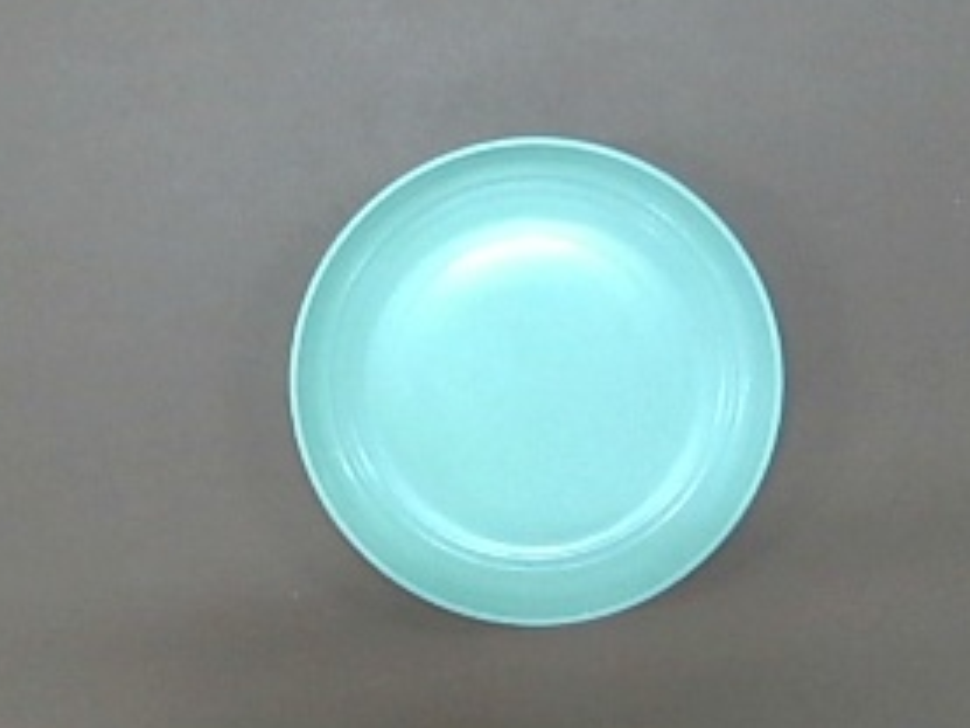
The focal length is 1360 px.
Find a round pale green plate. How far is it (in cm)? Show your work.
Position in the image: (537, 351)
Opposite edges: (365, 209), (709, 553)
Span in the image = √((709 - 365)² + (553 - 209)²) = 486 px
Actual span ≈ 19.7 cm
Distance from the camera = focal length × actual span / span in the image = 1360 × 19.7 / 486 = 55.1 cm
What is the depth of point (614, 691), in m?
0.580
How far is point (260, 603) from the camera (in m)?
0.584
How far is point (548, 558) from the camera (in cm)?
56.4
